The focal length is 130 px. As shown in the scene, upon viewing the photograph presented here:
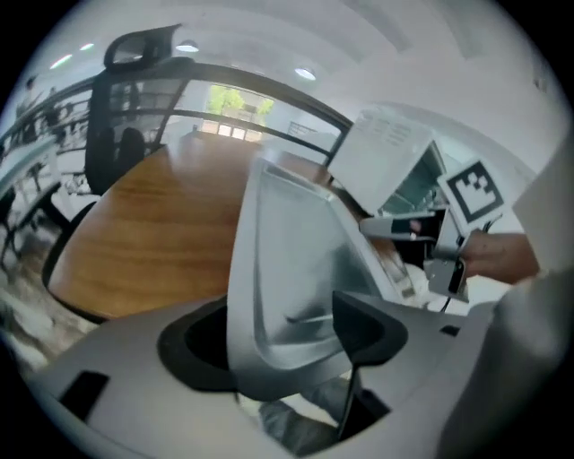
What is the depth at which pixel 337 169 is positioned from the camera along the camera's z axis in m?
0.410

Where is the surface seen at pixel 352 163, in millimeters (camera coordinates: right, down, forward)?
(192, -188, 355)

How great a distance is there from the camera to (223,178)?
0.221 m

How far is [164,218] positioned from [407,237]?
0.928 ft

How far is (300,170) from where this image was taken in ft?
1.326

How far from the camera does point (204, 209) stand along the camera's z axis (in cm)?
15.7

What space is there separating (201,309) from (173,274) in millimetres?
69

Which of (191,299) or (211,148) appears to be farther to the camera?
(211,148)

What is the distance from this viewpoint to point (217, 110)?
51.2cm

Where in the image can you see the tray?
(287,252)

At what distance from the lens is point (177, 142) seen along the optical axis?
0.907ft

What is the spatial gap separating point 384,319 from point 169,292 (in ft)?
0.474

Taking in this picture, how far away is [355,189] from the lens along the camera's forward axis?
34.0 centimetres

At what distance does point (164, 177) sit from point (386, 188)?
434 mm

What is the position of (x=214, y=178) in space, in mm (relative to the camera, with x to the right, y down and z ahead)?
(-126, -84, 212)

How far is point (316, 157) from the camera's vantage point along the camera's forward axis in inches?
29.23

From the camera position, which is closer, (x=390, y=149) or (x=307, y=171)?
(x=390, y=149)

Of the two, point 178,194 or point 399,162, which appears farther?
point 399,162
